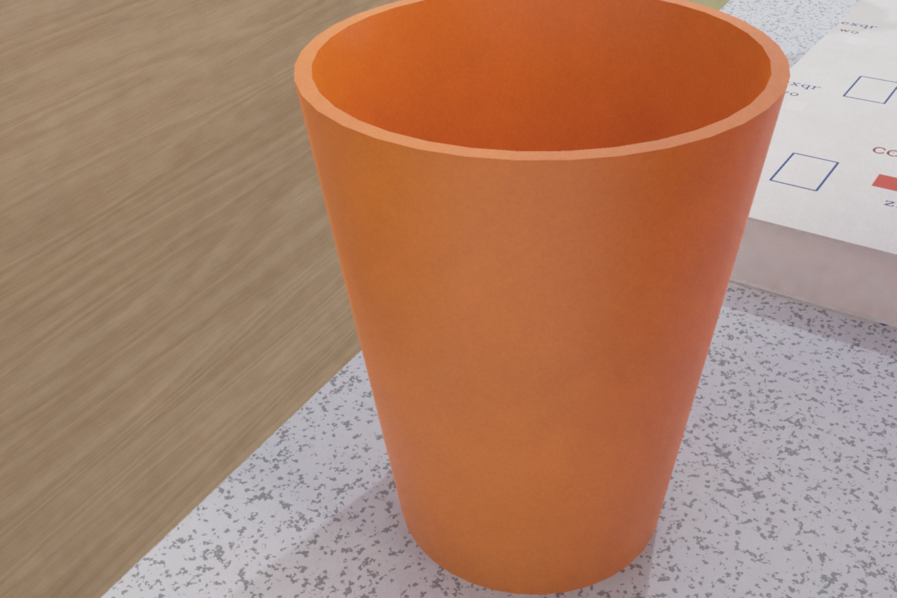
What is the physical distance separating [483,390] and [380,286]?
0.025 meters

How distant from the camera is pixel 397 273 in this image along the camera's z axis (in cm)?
16.7

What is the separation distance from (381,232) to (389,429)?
0.055 meters

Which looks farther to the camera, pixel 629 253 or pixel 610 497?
pixel 610 497

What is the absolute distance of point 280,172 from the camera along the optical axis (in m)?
0.606

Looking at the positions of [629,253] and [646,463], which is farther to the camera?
[646,463]

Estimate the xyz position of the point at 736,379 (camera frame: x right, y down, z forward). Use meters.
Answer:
(0.077, 0.021, 0.271)

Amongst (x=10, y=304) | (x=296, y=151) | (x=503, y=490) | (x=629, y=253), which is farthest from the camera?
(x=296, y=151)

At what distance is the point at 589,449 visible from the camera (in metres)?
0.184

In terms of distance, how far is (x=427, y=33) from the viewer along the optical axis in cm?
21.1

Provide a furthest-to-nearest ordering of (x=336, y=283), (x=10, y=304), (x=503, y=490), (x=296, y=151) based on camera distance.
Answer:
(x=336, y=283), (x=296, y=151), (x=10, y=304), (x=503, y=490)

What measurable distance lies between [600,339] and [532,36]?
8.0 centimetres

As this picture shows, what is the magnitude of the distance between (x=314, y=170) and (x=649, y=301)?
0.492m

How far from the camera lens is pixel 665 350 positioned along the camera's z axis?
0.175 meters

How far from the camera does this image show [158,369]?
55.4 cm

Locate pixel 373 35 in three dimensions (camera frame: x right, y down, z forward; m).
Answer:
(-0.015, -0.053, 0.202)

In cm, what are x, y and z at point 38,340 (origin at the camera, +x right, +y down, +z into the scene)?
(-19.2, 2.0, 47.5)

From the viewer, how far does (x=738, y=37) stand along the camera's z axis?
18.8cm

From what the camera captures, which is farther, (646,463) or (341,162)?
(646,463)

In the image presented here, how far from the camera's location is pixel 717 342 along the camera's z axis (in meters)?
0.285

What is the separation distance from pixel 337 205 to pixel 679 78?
7.8 centimetres

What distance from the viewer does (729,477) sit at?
240 millimetres
